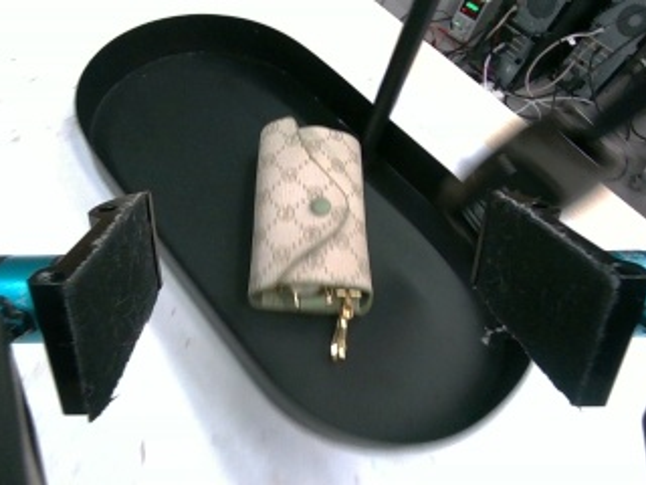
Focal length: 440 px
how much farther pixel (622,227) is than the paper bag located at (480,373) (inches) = Not in the image
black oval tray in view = Yes
